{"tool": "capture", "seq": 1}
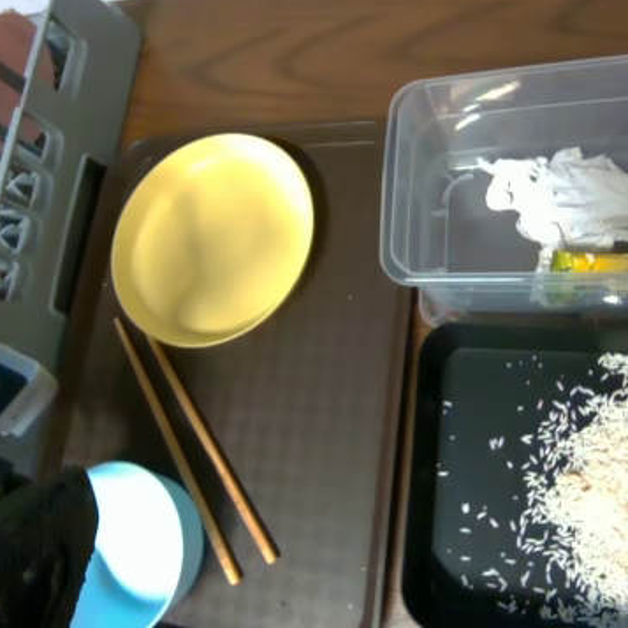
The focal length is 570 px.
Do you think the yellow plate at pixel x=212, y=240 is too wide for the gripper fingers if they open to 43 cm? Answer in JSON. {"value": false}
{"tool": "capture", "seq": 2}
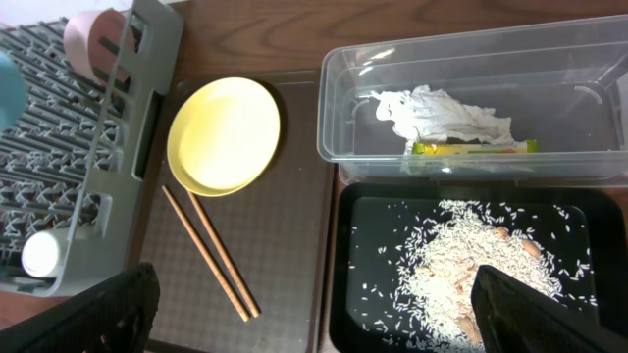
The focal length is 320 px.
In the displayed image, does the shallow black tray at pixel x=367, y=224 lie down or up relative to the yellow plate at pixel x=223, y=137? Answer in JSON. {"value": "down"}
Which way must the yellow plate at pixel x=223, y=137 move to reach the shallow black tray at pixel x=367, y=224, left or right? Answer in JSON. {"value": "right"}
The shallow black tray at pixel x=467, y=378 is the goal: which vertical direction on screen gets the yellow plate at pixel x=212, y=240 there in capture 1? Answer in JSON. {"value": "down"}
